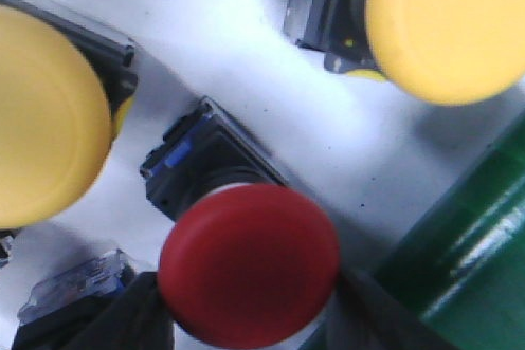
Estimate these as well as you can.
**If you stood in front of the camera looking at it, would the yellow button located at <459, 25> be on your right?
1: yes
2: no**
2

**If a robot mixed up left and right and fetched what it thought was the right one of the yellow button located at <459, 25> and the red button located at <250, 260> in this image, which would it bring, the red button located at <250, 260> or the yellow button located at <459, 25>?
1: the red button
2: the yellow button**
1

